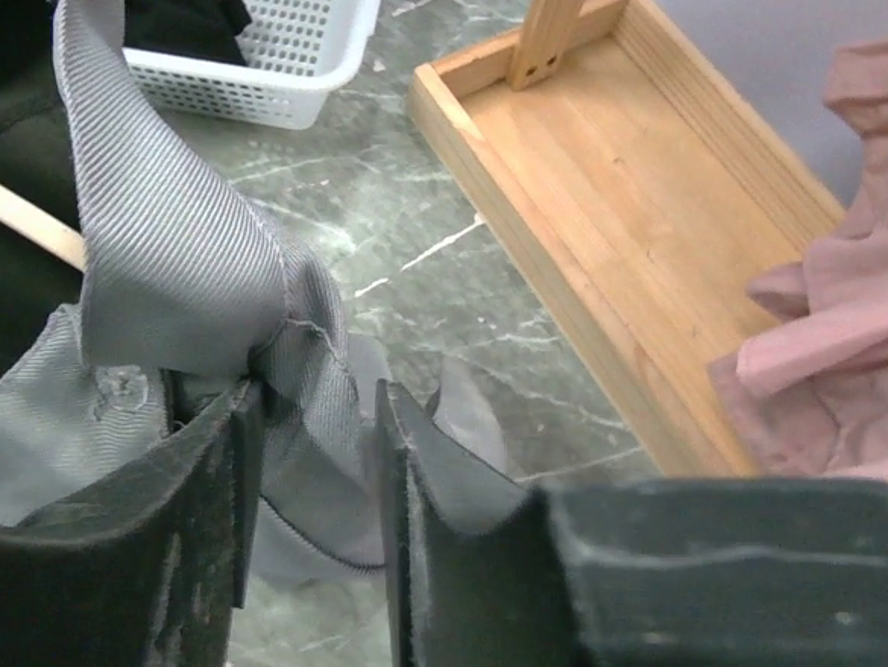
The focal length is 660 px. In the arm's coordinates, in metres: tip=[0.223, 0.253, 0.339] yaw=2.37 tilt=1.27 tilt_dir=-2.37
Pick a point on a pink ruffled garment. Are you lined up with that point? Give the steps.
Pink ruffled garment: at (847, 388)
Spot straight below the gripper: (321, 394)
Offset right in the picture ≈ 0.240 m
Offset up in the picture ≈ 0.041 m
Picture right, in the arm's axes = (cos(yaw), sin(yaw)) = (cos(2.37), sin(2.37)) = (-0.717, 0.697)
Picture up, in the arm's axes = (-sin(yaw), cos(yaw)) = (-0.697, -0.717)
Move = offset right × picture right + offset up × picture up = 0.240 × (-0.717, 0.697) + 0.041 × (-0.697, -0.717) = (-0.201, 0.138) m
Goal = tip + move = (0.223, 0.253) + (-0.201, 0.138) = (0.022, 0.391) m
Distance to move = √((-0.201)² + 0.138²) = 0.244 m
Lined up (within 0.02 m)? 0.244 ≥ 0.02, so no
